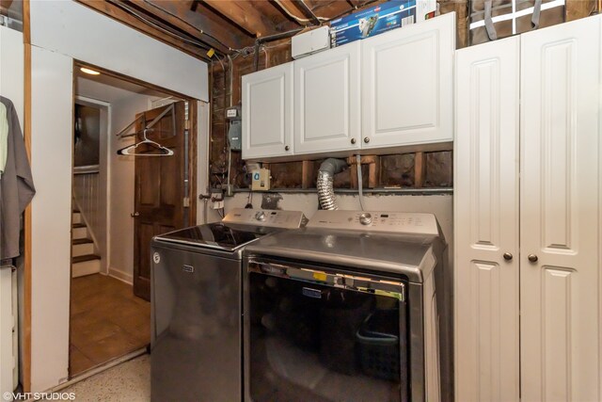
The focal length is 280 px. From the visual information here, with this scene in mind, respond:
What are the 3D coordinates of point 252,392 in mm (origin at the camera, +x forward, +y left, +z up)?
(1309, 227, -894)

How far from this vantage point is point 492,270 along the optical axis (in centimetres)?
121

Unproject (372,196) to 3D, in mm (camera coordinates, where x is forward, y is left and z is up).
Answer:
(1833, -466, 31)

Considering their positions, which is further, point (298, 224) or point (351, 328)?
point (298, 224)

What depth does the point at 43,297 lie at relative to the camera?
1.69 meters

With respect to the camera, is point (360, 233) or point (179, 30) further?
point (179, 30)

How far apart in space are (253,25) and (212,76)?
67 centimetres

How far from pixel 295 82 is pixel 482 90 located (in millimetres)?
1070

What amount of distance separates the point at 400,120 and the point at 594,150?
0.76 meters

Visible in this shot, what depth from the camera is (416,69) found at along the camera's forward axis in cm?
143

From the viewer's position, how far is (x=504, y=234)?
3.89ft

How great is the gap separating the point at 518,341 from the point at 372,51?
1551mm

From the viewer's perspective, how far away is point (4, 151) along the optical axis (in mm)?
1475

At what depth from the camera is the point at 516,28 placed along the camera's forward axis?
1.35 m

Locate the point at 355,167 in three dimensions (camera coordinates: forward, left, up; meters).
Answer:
(1.87, -0.36, 0.23)

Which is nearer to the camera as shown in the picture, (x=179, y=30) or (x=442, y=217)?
(x=442, y=217)

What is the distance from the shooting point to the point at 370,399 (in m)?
1.05

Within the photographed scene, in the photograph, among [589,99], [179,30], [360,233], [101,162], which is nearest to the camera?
[589,99]

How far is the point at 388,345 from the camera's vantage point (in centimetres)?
102

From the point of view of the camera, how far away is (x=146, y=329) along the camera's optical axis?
2.52 metres

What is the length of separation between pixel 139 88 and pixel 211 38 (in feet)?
4.60

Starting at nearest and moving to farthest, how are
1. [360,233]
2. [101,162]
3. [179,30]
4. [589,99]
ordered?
[589,99] < [360,233] < [179,30] < [101,162]

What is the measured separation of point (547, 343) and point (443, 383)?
522 mm
